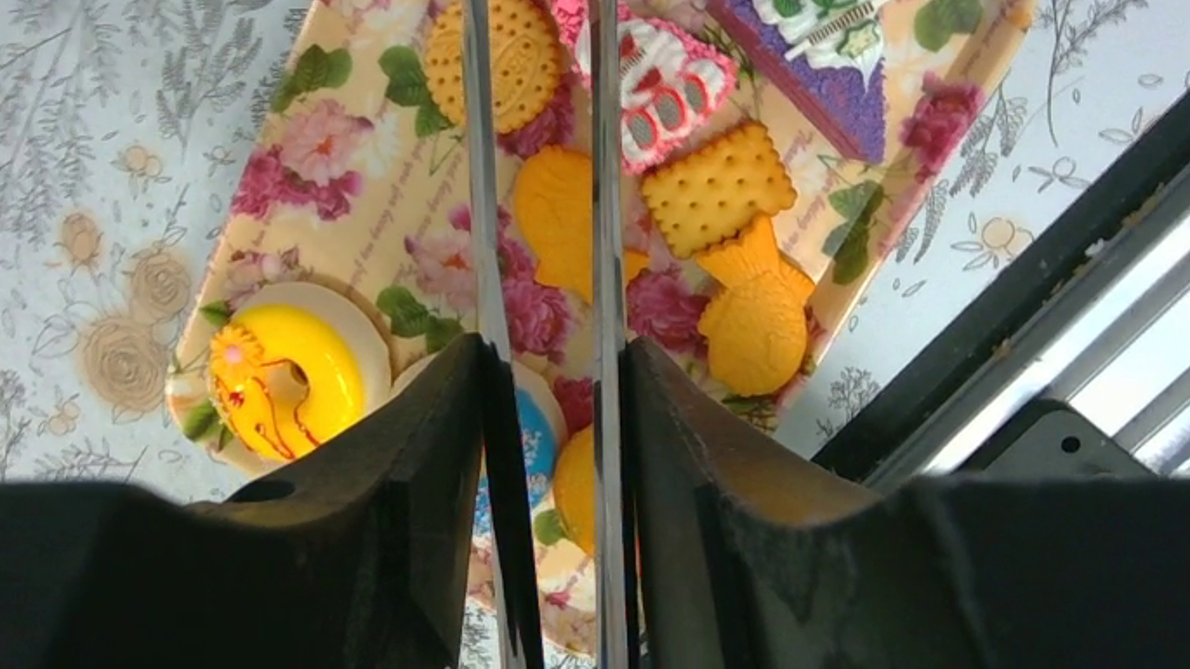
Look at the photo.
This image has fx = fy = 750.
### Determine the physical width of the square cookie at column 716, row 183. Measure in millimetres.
31 mm, roughly.

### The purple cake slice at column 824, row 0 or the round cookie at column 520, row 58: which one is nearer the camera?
The purple cake slice sits closer.

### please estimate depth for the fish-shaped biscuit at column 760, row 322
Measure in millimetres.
Maybe 253 mm.

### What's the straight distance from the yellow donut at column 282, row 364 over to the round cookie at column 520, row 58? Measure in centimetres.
13.9 cm

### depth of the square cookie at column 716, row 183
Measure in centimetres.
Approximately 25.5 cm.

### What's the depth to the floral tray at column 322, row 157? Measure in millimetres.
About 283 mm.

